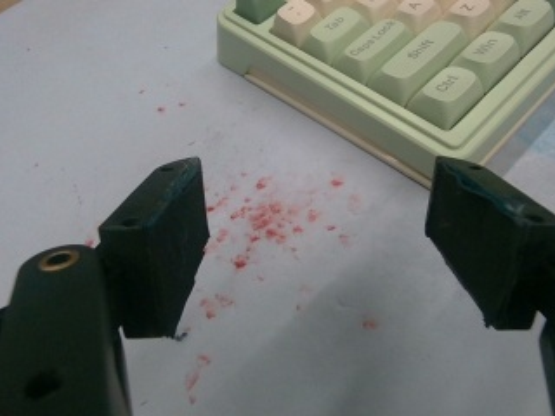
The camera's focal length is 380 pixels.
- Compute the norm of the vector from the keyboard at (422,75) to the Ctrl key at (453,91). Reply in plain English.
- Straight-line distance, the keyboard at (422,75) to the Ctrl key at (453,91): 0.014 m.
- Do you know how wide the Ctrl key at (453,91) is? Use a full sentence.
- The real width of the Ctrl key at (453,91) is roughly 0.022 m.
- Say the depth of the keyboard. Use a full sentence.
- The distance between the lens and the keyboard is 0.138 m.
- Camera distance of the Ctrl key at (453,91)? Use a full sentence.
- The distance between the lens and the Ctrl key at (453,91) is 0.130 m.
